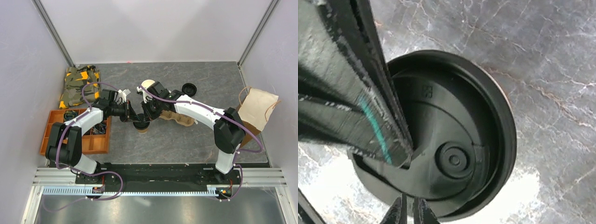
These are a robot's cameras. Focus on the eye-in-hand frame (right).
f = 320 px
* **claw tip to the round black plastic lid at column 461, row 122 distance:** 44 mm
